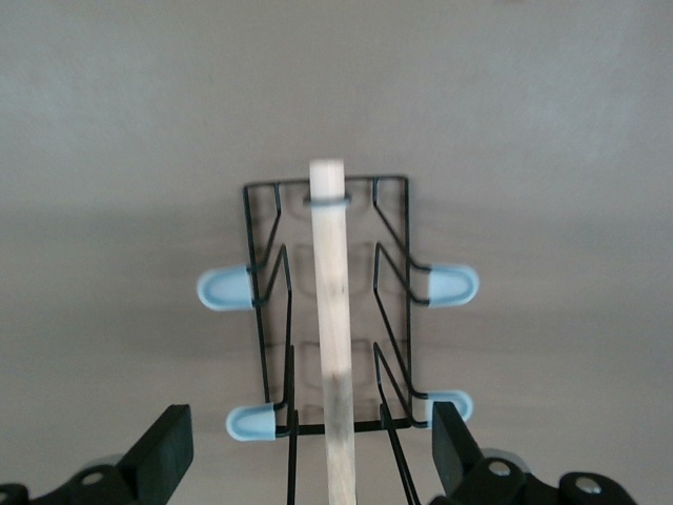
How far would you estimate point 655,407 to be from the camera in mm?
386

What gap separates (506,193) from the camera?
1.098ft

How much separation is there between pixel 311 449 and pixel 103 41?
1.259 feet

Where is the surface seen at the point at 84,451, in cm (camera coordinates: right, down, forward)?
(-23.9, 18.3, 37.9)

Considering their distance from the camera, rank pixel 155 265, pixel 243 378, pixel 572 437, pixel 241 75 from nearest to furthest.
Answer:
pixel 241 75
pixel 155 265
pixel 243 378
pixel 572 437

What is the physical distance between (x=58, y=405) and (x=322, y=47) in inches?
15.17

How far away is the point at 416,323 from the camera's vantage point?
35.9cm

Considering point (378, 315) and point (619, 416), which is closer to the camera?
point (378, 315)

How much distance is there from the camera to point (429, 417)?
0.23 m

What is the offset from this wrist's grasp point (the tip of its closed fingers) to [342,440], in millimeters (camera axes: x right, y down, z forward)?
(12, 22, 22)

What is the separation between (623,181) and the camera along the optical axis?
1.100 ft

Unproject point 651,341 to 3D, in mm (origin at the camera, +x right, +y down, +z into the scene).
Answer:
(285, 77, 370)

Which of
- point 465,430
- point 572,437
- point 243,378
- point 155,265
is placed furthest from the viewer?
point 572,437

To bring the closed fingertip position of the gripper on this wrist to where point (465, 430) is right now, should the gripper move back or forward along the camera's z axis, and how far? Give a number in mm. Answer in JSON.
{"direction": "back", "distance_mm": 37}

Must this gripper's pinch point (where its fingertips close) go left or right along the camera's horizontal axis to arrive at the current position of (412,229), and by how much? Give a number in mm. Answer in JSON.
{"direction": "right", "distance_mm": 71}

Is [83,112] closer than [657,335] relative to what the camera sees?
Yes

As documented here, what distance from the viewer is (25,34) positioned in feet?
0.98

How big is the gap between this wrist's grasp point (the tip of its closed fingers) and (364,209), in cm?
20.0

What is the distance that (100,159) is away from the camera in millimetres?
320

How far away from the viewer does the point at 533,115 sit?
12.63 inches

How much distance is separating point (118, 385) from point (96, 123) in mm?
226

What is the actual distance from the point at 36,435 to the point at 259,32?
40.5 centimetres

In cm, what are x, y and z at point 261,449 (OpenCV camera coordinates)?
(-7.4, 18.2, 38.4)

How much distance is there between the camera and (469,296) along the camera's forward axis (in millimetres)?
201

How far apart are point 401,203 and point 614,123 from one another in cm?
18.2

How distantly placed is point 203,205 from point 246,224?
0.123ft

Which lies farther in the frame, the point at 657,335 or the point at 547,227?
the point at 657,335
